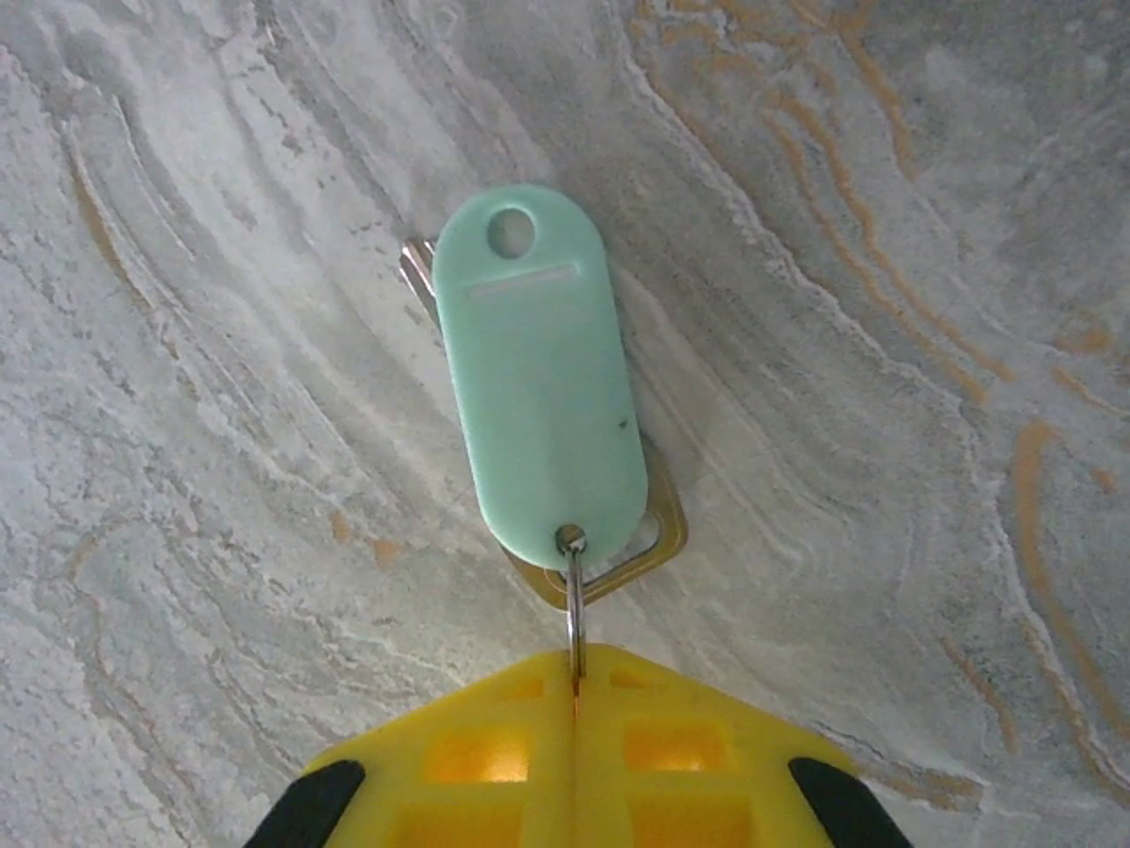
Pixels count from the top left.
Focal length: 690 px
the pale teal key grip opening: 2.2 cm
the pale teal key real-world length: 4.4 cm
